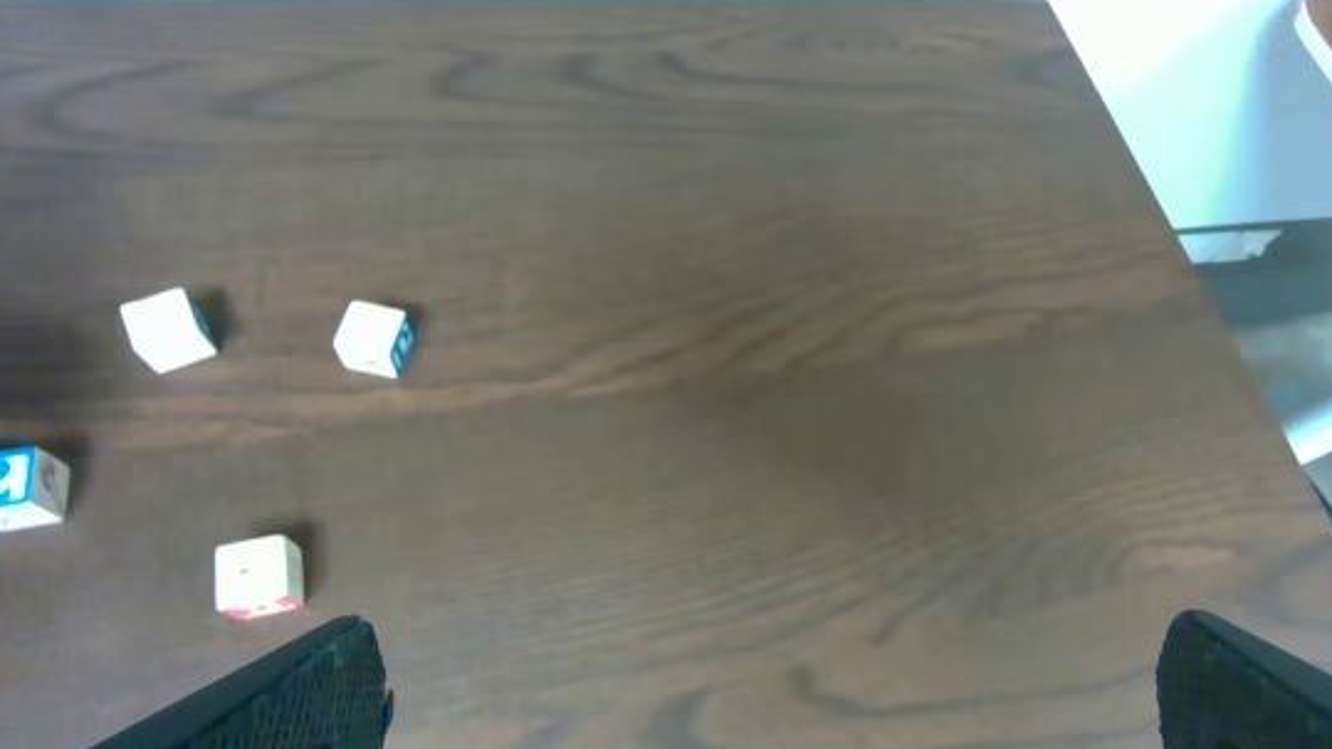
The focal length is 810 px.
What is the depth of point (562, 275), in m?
0.521
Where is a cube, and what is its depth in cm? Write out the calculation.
Pixel: (374, 342)
Edge pixels: (365, 372), (382, 305)
Span in the image = sqrt((382 - 365)^2 + (372 - 305)^2) = 69 px
True span: about 4.0 cm
Depth = focal length * true span / span in the image = 810 * 4.0 / 69 = 47.0 cm
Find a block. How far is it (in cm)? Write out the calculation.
Pixel: (164, 322)
Edge pixels: (156, 295), (181, 368)
Span in the image = sqrt((181 - 156)^2 + (368 - 295)^2) = 77 px
True span: about 4.1 cm
Depth = focal length * true span / span in the image = 810 * 4.1 / 77 = 43.1 cm
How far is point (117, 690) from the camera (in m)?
0.375
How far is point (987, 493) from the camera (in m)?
0.510
